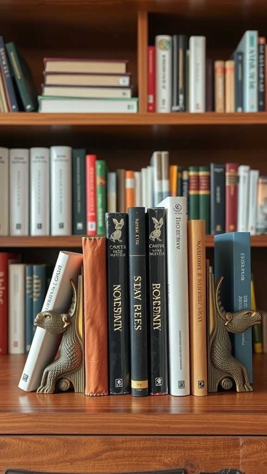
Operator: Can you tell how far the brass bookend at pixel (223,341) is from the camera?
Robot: Depth: 93 centimeters.
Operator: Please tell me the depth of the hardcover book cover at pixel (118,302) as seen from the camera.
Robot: Around 93 centimeters.
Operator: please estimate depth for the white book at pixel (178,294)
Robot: It's 92 centimeters away.
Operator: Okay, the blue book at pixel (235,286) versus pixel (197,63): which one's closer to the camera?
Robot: Should be the blue book at pixel (235,286).
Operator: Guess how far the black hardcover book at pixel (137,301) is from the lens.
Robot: Depth: 92 centimeters.
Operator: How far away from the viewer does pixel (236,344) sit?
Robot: Approximately 95 centimeters.
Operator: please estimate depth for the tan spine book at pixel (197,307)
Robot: About 92 centimeters.
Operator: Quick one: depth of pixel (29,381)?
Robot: 94 centimeters, roughly.
